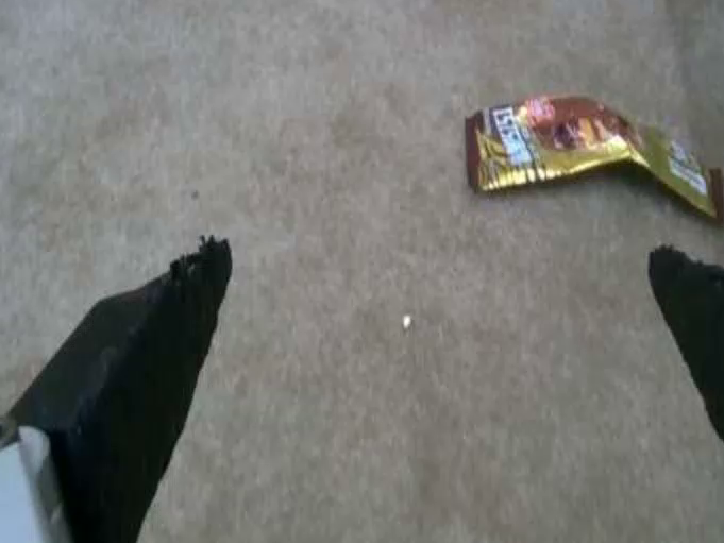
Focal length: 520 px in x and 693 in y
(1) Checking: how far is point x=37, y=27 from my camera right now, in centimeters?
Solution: 60.1 cm
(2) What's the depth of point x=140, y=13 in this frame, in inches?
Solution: 23.5 in
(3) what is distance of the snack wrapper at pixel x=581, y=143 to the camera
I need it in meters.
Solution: 0.397 m
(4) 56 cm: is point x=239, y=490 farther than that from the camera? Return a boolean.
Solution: false
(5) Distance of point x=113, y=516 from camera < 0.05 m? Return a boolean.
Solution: false
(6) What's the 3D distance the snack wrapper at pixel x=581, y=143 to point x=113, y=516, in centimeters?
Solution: 39.5 cm
